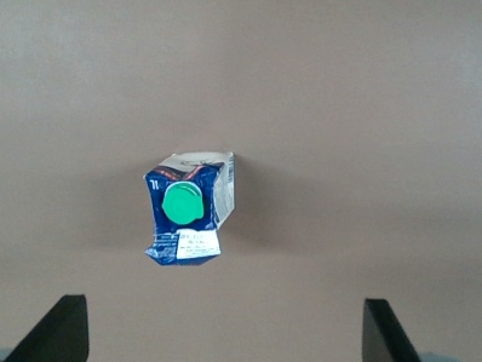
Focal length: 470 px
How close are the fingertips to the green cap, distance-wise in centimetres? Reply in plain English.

Distance is 21.6 cm.

